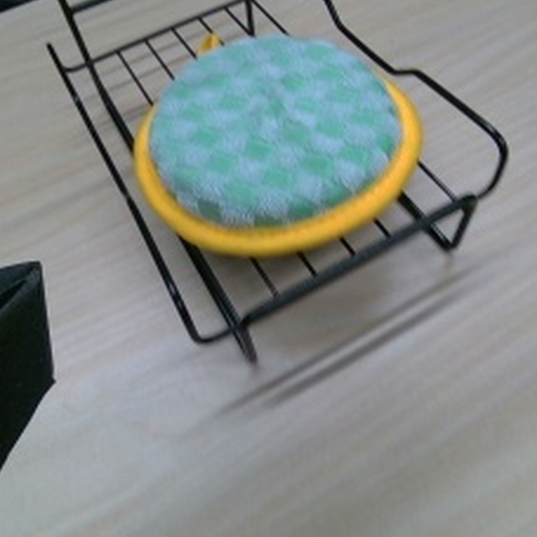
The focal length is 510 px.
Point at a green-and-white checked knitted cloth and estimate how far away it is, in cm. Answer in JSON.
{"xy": [276, 130], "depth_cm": 20.4}
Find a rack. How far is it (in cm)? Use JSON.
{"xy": [123, 76], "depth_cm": 33.5}
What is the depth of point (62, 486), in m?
0.204
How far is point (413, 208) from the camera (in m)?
0.254
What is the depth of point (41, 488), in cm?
20.4
